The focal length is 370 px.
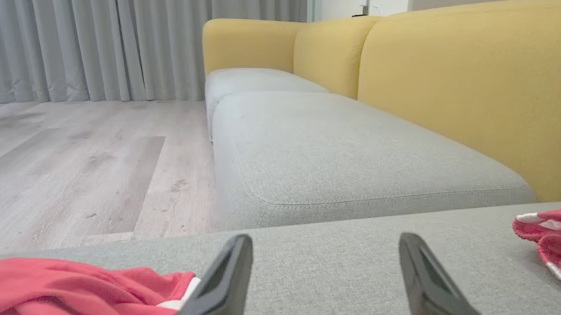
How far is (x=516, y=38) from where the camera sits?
773mm

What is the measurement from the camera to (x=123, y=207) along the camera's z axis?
1313 millimetres

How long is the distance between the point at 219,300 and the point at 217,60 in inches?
108.23

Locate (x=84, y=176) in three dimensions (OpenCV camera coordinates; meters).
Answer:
(-0.794, 0.085, 1.603)

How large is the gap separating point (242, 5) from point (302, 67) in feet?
4.23

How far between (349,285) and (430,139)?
0.62m

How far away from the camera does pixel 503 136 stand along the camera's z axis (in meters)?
0.78

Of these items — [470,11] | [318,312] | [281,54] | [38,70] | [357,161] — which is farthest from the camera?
[38,70]

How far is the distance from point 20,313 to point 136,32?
348.4cm

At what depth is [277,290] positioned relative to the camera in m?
0.27

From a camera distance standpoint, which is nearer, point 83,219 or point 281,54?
point 83,219

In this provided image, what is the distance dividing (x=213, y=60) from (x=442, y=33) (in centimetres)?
192.2

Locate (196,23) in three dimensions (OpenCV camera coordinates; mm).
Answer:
(-686, -1102, 3395)

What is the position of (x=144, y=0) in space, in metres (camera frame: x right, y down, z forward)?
(-1.064, -1.230, 3.279)

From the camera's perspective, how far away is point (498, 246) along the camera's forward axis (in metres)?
0.32

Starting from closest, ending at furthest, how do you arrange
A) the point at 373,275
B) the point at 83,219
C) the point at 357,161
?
1. the point at 373,275
2. the point at 357,161
3. the point at 83,219

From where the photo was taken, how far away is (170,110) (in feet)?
9.92

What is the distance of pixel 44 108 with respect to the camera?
300.4 cm

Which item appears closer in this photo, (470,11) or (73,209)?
(470,11)

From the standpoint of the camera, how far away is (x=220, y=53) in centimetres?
270.2

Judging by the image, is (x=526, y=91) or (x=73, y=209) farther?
(x=73, y=209)

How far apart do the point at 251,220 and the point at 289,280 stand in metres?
0.29

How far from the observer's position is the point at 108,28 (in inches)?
128.77
